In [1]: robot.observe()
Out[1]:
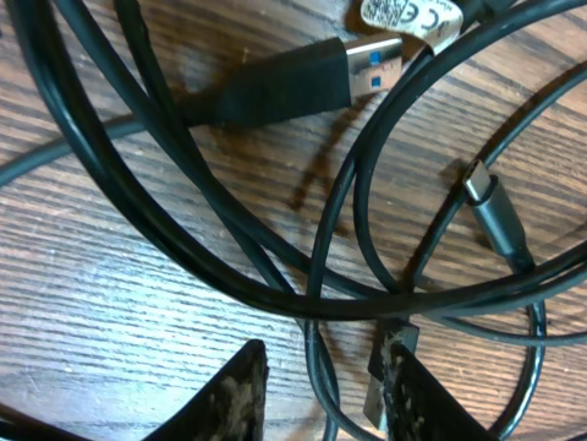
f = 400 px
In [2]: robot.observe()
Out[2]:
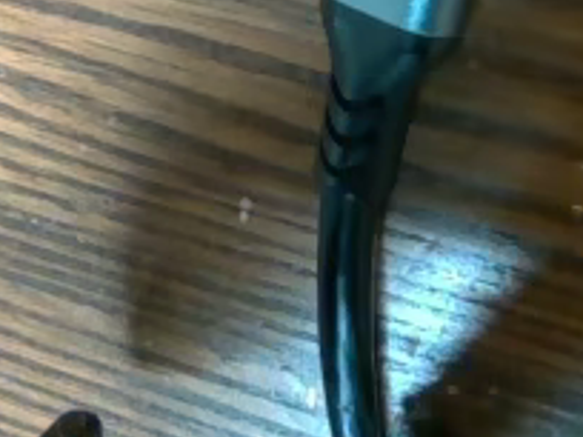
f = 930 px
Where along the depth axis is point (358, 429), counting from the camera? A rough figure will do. 0.09 meters
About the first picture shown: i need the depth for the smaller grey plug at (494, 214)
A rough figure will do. 0.10 meters
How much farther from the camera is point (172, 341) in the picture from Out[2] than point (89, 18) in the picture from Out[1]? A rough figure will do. 0.02 meters
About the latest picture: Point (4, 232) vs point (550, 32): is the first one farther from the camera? yes
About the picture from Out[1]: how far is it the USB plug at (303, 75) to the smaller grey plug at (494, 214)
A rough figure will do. 0.06 meters
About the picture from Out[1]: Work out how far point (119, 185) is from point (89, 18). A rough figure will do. 0.04 meters
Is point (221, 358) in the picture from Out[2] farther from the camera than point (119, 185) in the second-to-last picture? yes
